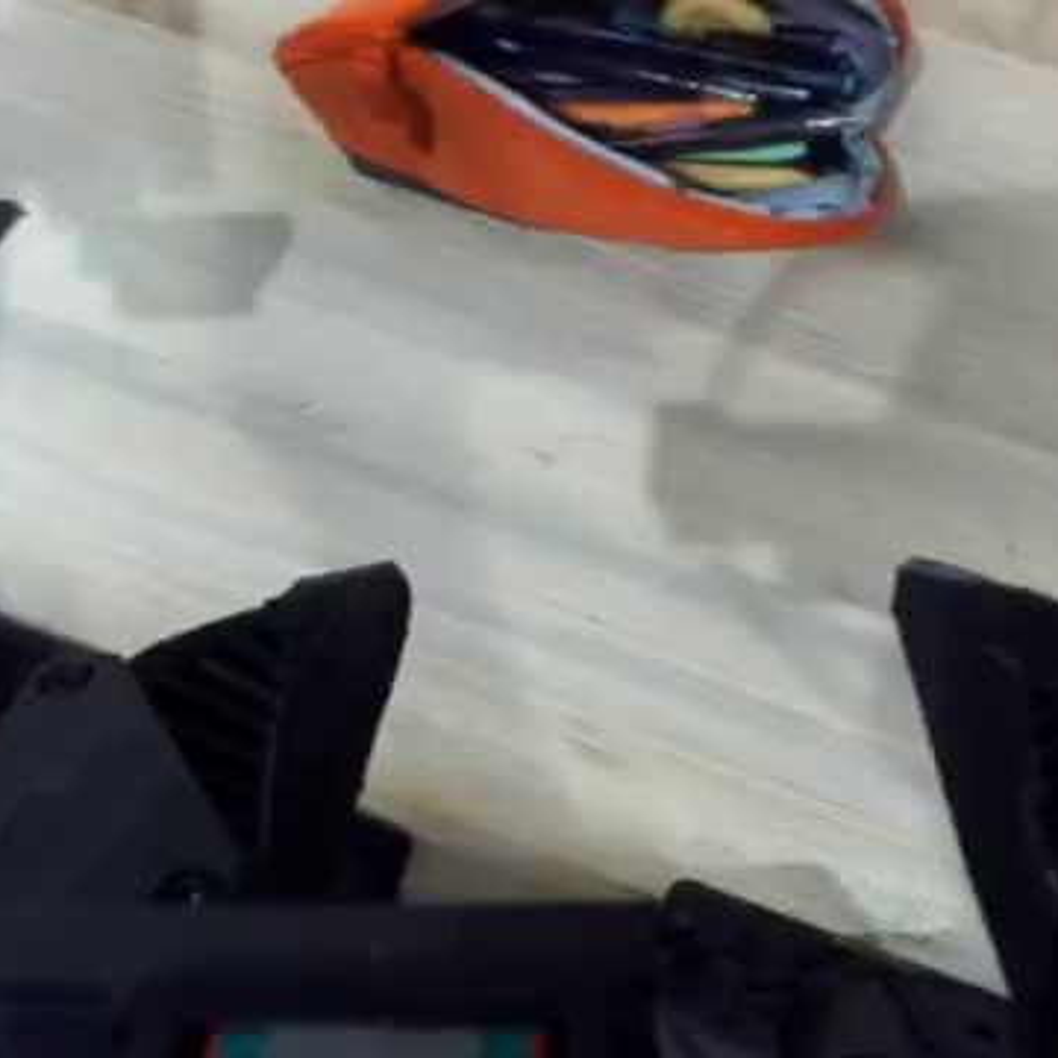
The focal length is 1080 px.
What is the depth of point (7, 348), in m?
0.503
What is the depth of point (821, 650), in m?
0.474
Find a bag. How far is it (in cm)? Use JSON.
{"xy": [542, 148], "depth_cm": 35.5}
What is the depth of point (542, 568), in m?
0.485
